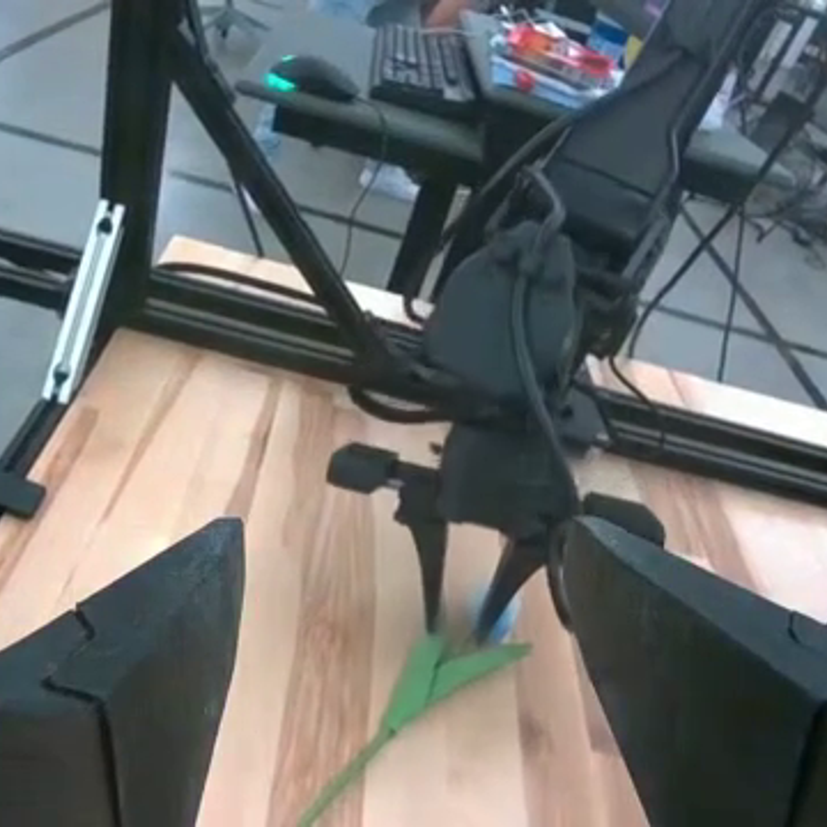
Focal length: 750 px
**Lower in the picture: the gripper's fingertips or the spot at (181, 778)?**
the spot at (181, 778)

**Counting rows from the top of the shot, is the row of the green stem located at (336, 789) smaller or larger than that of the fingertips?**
larger

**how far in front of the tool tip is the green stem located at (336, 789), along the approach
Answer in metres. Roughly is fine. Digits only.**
0.18

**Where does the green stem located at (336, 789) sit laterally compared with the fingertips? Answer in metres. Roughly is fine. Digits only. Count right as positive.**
-0.01

